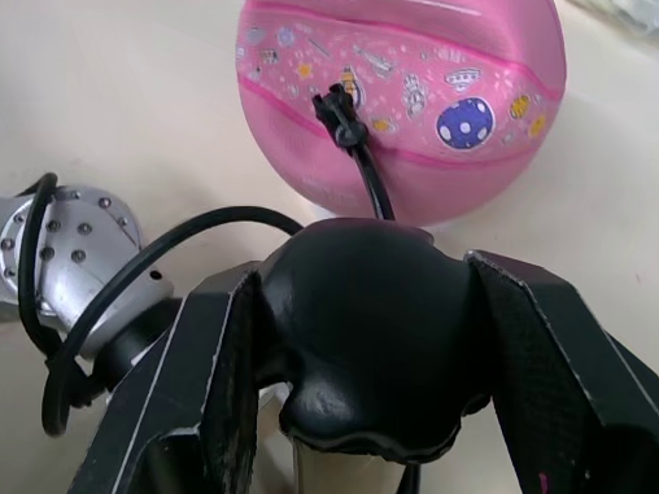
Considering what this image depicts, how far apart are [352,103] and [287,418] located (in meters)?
0.201

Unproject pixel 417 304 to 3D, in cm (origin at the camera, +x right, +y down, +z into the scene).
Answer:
(1.4, 0.9, 8.3)

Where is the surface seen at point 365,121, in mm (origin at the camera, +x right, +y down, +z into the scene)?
(18, -62, 250)

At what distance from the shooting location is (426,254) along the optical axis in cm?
9.1

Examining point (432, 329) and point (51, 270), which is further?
point (51, 270)

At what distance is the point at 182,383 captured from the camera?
0.202 feet

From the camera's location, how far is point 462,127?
0.810 feet

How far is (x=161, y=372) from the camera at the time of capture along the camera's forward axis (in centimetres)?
6.3

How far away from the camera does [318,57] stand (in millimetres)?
259

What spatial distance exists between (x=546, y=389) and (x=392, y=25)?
0.212 m

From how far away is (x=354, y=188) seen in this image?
10.92 inches

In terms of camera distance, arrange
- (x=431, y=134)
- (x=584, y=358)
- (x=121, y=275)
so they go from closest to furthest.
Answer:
(x=584, y=358), (x=121, y=275), (x=431, y=134)

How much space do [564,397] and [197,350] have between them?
4.6 centimetres

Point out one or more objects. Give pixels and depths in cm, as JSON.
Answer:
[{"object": "black T-handle", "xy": [370, 333], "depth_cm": 7.9}]

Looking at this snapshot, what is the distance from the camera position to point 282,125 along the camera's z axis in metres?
0.287

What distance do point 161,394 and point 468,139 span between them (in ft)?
0.729

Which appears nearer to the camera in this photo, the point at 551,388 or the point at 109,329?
the point at 551,388

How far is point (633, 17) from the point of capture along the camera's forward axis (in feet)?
1.537
